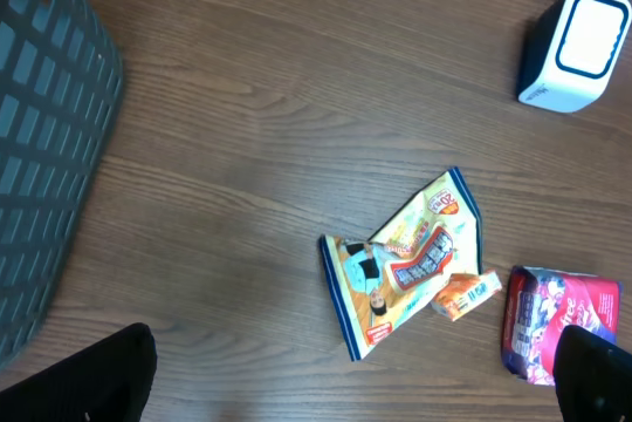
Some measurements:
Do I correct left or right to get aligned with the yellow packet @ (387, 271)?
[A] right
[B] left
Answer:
A
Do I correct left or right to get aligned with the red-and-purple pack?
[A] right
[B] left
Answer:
A
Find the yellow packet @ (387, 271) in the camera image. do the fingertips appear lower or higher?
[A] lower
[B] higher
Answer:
A
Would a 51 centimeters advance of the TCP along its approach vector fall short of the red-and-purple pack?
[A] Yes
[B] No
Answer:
B
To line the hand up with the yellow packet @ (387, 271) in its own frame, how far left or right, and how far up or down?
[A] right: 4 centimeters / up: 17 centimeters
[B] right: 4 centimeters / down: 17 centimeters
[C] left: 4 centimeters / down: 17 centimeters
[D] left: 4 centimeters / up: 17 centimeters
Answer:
B
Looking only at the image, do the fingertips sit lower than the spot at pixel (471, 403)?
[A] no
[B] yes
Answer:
A
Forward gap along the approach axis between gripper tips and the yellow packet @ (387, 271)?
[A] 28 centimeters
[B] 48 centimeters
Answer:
A
